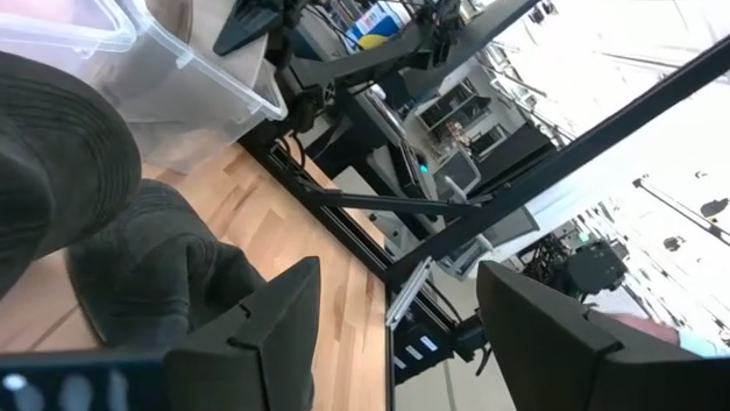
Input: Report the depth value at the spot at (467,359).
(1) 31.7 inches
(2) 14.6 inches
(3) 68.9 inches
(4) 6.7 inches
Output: 1
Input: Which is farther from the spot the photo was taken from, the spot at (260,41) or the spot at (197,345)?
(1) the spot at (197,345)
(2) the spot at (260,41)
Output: 2
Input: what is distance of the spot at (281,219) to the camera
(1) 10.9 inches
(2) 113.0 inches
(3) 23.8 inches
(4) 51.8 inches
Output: 3
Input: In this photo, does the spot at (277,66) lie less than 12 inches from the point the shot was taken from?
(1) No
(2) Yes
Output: 1
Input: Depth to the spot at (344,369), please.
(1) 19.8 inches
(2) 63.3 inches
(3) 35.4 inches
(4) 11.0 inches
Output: 1
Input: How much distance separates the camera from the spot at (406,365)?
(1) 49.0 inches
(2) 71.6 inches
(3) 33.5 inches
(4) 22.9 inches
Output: 3
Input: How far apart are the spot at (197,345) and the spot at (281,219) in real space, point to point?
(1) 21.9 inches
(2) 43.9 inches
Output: 1
